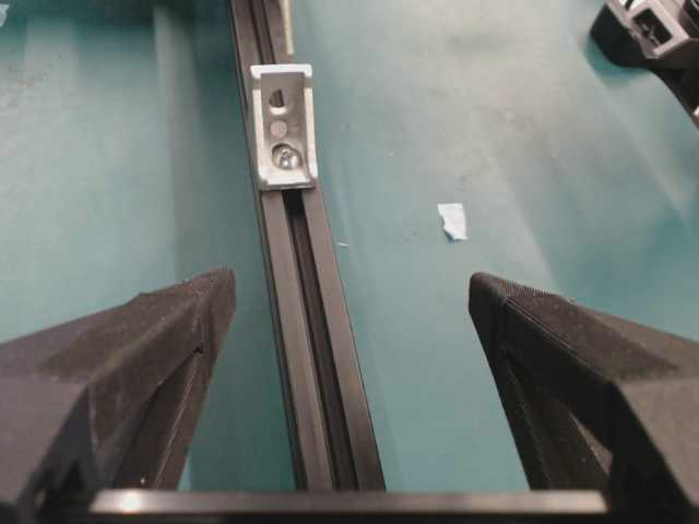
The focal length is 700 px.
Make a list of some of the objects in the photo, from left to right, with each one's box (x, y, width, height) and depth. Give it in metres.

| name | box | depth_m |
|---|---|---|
| silver metal bracket | [250, 64, 68, 127] | 0.221 |
| white paper scrap | [438, 203, 29, 38] | 0.272 |
| black metal clamp | [591, 0, 108, 126] | 0.349 |

